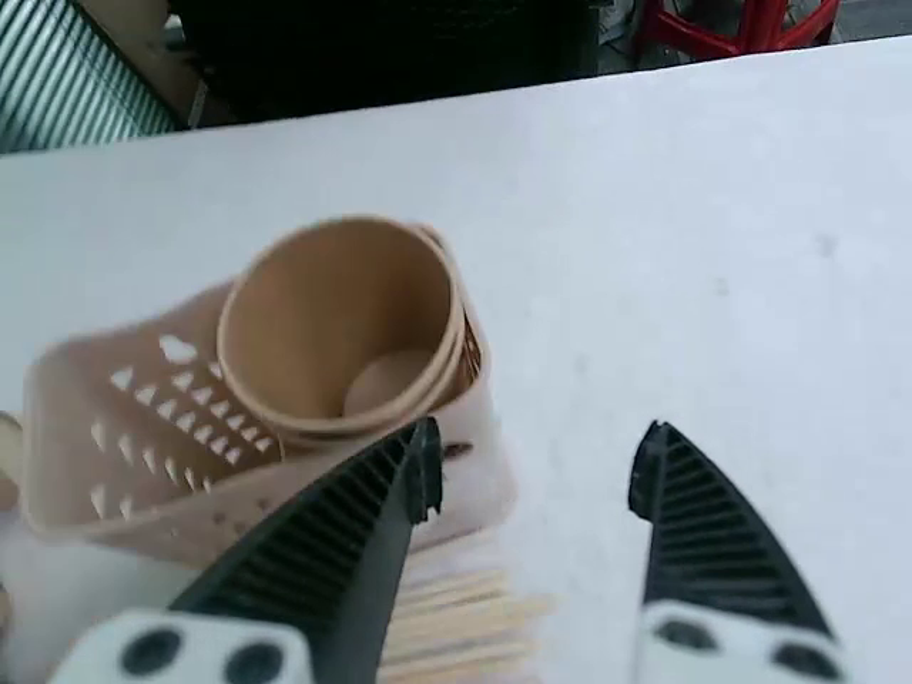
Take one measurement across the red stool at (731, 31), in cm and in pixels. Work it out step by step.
Real size ≈ 39.2 cm
Edge pixels: (637, 31), (831, 31)
Size in the image = 831 - 637 = 194 px
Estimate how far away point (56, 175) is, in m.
0.47
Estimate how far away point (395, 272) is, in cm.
23.7
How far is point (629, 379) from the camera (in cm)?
34.7
